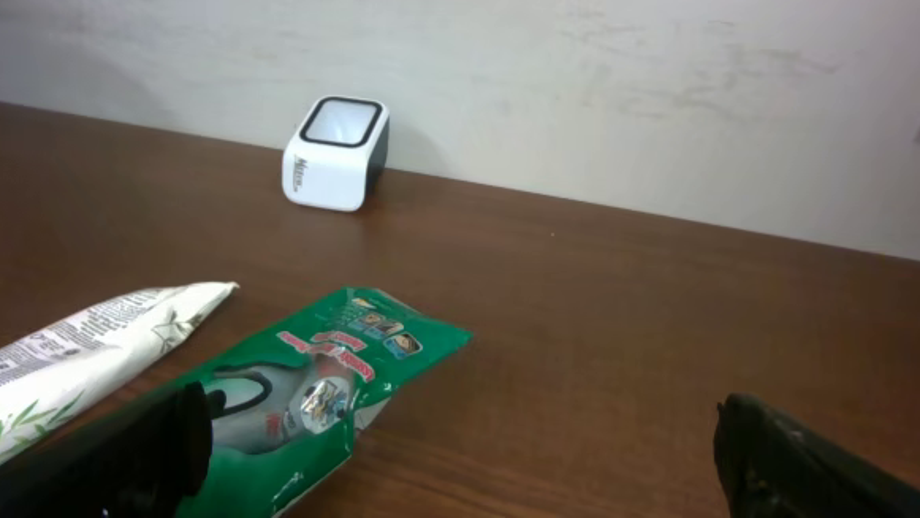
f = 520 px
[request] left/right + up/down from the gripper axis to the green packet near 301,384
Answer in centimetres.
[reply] It's 8.6 cm left and 13.1 cm down in the gripper's frame.
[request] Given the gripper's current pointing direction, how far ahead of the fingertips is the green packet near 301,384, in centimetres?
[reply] About 15.8 cm, forward only.
